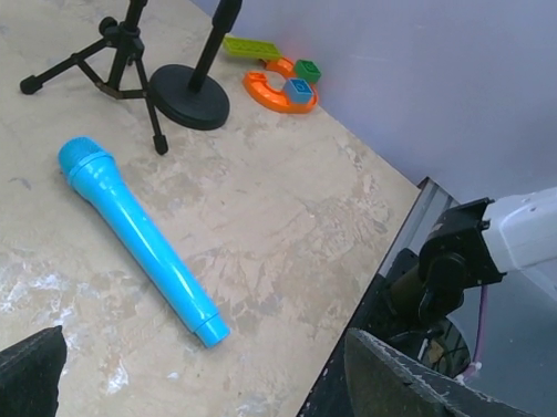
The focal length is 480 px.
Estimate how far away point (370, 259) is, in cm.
59.9
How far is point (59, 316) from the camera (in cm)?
38.9
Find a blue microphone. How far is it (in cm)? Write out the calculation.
Pixel: (86, 163)
Edges: (67, 142), (226, 336)
Apparent size = √((226 - 67)² + (336 - 142)²) = 251 px
Actual size ≈ 23.0 cm
Depth = focal length · actual size / apparent size = 480 · 23.0 / 251 = 44.0 cm
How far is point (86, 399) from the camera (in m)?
0.362
